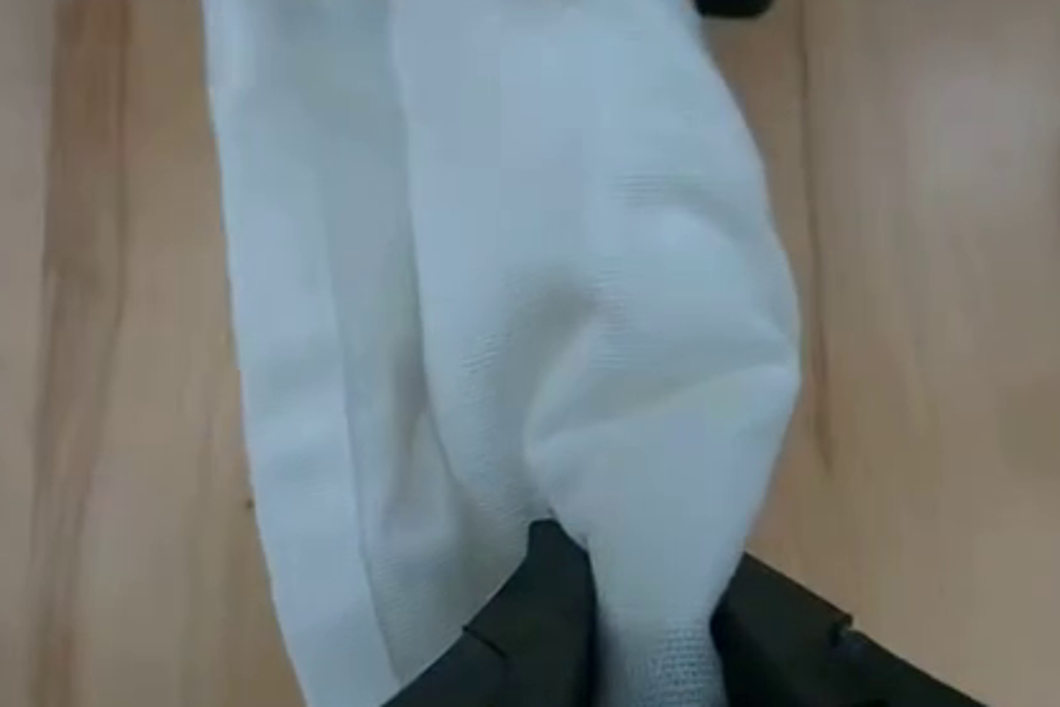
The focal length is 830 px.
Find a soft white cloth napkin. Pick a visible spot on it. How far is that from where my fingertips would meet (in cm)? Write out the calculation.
Where the fingertips would meet: pixel (625, 578), depth ≈ 11.0 cm
Soft white cloth napkin: pixel (581, 325), depth ≈ 9.9 cm
Forward = object depth - fingertip depth = 9.9 - 11.0 = -1.1 cm
Right of the fingertips ≈ -0.6 cm
Down from the fingertips ≈ -3.2 cm
Straight-line distance = √(forward² + right² + down²) = √((-1.1)² + (-0.6)² + (-3.2)²) = 3.4 cm
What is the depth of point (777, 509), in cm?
13.4
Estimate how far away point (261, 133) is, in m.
0.111
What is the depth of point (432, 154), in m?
0.115
